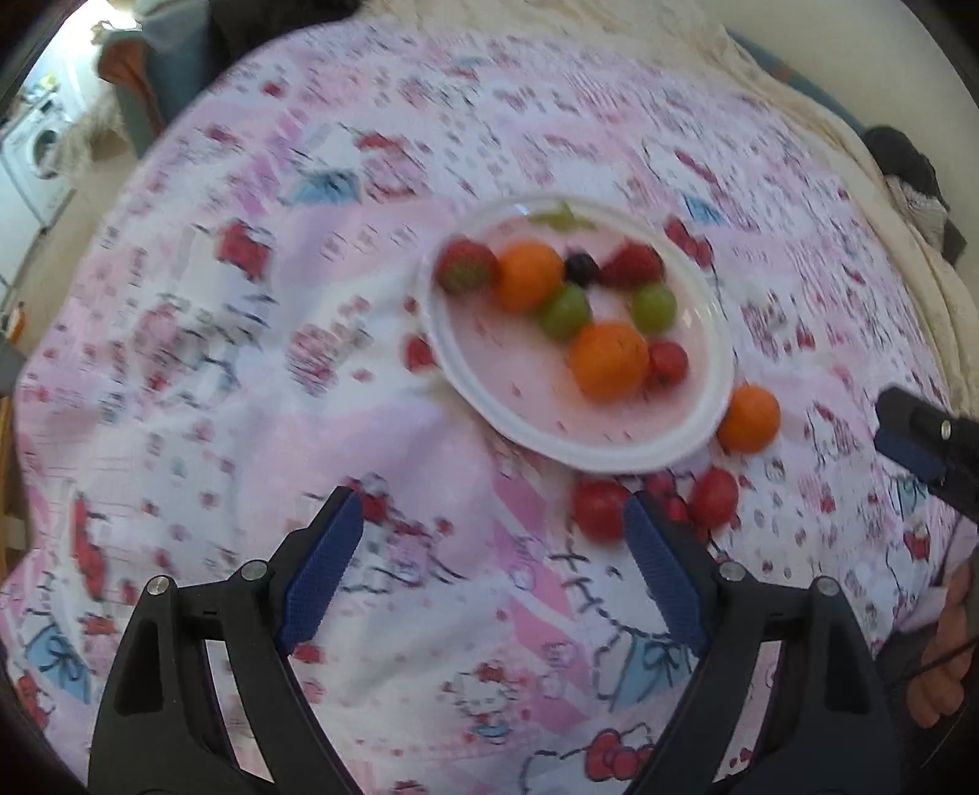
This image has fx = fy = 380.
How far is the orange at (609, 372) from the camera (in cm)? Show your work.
Physical span ≈ 4.2 cm
Edge pixels: (609, 322), (609, 402)
Span in pixels = 402 − 322 = 80 px
Depth = focal length × physical span / span in pixels = 380 × 4.2 / 80 = 19.9 cm
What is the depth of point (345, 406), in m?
0.17
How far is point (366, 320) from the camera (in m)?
0.20
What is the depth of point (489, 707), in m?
0.11
